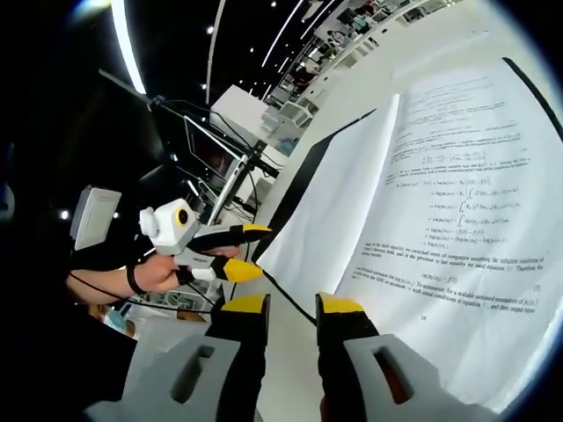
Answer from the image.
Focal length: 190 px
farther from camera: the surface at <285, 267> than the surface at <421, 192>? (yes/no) Yes.
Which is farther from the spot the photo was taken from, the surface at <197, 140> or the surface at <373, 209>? That's the surface at <197, 140>.
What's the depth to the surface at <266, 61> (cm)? Depth: 414.6cm.
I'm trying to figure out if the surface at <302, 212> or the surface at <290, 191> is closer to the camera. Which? The nearer one is the surface at <302, 212>.
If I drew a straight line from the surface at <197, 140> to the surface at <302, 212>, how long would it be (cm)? I'd say 51.4cm.
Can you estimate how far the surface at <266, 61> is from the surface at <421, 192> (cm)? Just about 613.8cm.
